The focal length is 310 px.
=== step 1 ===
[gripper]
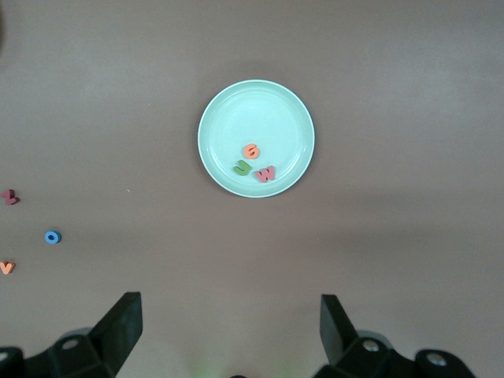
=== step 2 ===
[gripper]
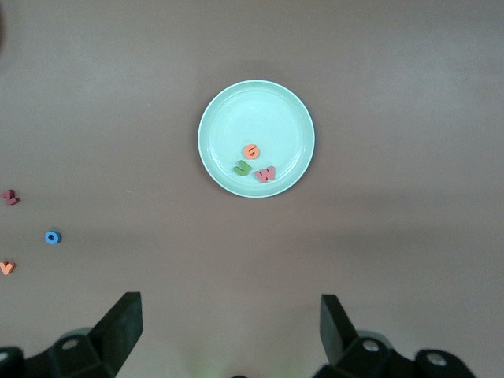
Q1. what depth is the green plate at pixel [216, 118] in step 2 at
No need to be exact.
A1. 52 cm

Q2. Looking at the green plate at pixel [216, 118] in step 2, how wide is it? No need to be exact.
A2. 20 cm

